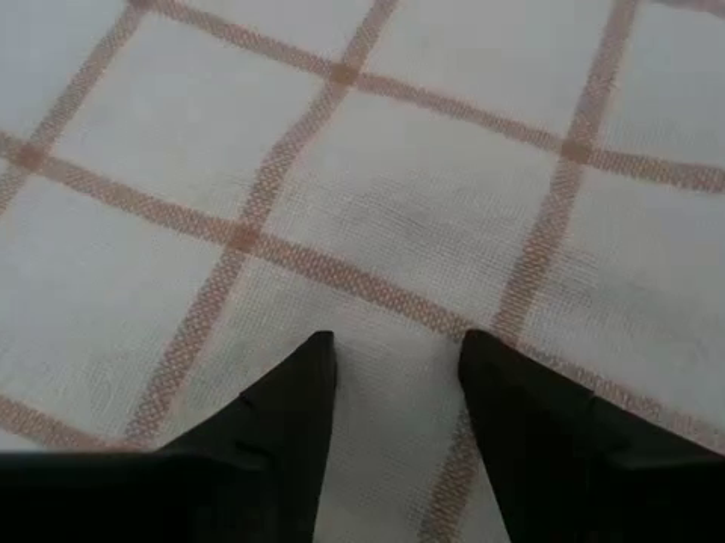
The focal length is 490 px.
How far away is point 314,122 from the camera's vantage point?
12.5 centimetres

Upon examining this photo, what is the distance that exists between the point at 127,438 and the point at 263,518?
71mm

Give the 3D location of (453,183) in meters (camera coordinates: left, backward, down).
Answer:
(-0.023, -0.121, -0.022)

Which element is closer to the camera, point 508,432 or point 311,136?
point 508,432

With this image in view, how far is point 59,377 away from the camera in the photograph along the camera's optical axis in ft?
0.361

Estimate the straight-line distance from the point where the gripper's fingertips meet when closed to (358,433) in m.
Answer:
0.019

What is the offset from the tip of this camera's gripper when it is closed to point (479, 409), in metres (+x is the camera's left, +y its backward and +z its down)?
(-0.013, 0.014, 0.007)

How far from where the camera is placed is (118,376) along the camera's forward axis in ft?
0.362

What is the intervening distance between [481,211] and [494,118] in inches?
1.02

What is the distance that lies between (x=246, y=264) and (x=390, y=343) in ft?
0.127

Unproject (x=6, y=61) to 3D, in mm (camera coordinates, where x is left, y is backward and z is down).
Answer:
(95, -129, -56)

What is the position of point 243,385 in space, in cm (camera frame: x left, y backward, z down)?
(2.7, -11.0, 2.6)

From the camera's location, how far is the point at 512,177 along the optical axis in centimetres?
12.2

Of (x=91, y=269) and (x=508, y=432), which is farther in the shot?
(x=91, y=269)

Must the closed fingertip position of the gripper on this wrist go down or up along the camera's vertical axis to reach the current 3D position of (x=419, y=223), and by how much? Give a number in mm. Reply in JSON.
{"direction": "up", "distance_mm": 32}

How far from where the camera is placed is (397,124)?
125 mm

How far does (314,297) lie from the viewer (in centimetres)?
11.5

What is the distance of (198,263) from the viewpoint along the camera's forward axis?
11.6cm

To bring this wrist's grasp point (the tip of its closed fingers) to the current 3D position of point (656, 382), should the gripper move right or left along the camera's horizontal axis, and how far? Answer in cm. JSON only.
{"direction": "right", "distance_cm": 5.7}

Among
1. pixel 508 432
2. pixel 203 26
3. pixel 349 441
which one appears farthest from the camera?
pixel 203 26

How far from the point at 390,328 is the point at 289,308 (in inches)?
0.94

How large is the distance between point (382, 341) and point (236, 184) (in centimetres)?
5.3

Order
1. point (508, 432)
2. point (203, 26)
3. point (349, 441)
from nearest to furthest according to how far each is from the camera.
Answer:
1. point (508, 432)
2. point (349, 441)
3. point (203, 26)

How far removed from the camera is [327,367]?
92 millimetres

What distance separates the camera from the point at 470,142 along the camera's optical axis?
0.406 ft

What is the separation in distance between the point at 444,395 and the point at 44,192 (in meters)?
0.109
